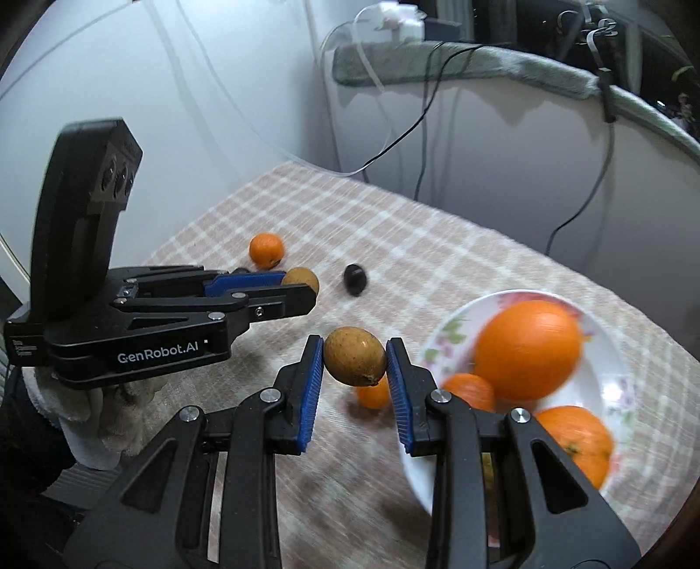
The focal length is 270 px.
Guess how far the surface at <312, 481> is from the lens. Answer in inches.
5.4 in.
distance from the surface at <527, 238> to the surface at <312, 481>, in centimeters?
44.6 cm.
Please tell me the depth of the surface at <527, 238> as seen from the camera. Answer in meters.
0.379 m.
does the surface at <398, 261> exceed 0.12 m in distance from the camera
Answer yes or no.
Yes.
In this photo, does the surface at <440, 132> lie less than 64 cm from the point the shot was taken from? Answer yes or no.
Yes.
